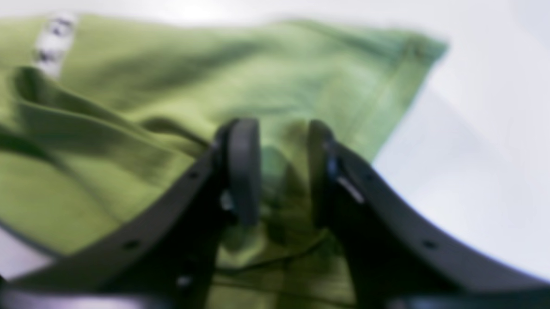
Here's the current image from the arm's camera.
Query: dist the cloth at 124,85 to the point at 411,83?
Result: 0.15 m
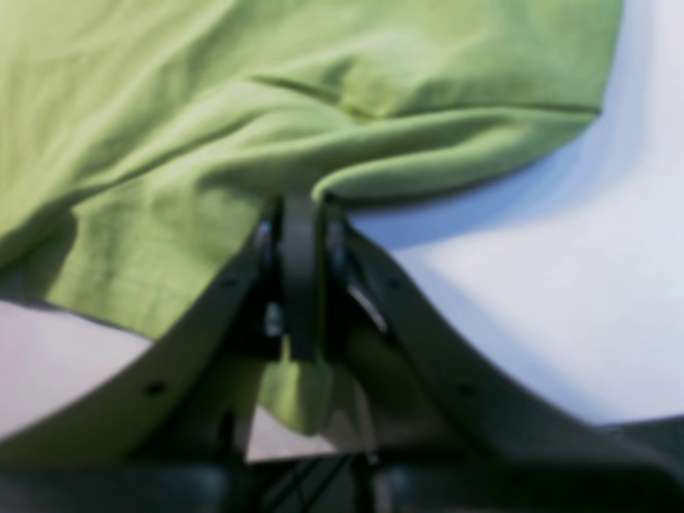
Query: dist the point at 341,144 to the T-shirt at 256,135?
Result: 0.03 m
